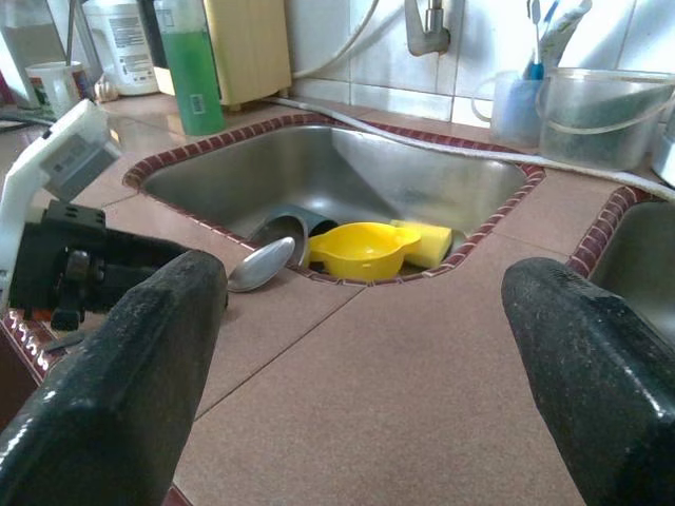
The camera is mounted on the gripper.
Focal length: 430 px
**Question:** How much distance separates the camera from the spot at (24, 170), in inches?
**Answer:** 7.2 in

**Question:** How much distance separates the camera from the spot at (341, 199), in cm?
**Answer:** 69.6 cm

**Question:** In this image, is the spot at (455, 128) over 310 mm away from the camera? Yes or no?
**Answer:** yes

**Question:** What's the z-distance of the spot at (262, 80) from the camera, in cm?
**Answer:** 70.5 cm

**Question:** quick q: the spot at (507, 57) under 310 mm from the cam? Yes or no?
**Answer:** no

